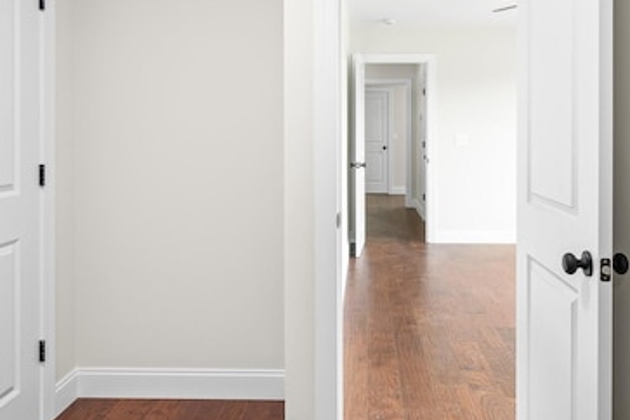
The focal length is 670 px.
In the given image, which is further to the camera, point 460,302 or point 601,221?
point 460,302

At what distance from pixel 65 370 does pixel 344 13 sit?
11.4 ft

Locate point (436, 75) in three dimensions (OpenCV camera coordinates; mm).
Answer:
(1389, -1537, 7491)

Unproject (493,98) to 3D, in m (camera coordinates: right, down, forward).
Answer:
(2.05, -1.28, 7.50)

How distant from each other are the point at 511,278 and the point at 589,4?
4382mm

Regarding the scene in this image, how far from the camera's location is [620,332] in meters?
1.80

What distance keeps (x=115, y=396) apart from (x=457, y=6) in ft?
15.1

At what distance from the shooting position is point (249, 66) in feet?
10.2

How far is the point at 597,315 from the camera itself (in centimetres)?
164

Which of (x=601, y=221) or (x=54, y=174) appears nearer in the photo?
(x=601, y=221)

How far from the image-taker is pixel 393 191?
13412 millimetres

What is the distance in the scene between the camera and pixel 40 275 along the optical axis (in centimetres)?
296

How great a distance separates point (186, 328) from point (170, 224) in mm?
495

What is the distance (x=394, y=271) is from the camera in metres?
6.11

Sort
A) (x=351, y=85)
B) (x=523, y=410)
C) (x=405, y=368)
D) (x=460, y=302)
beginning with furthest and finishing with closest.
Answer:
(x=351, y=85)
(x=460, y=302)
(x=405, y=368)
(x=523, y=410)

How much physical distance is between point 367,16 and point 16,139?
4735 millimetres

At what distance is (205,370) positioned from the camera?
327 centimetres

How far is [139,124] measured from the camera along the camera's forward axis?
3.18 metres

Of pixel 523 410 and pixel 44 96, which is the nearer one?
pixel 523 410

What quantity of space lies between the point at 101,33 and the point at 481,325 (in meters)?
2.89

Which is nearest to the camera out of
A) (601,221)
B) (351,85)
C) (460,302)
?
(601,221)

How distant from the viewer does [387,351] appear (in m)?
3.90

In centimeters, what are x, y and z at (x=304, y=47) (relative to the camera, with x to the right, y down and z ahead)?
(-4, -61, 247)
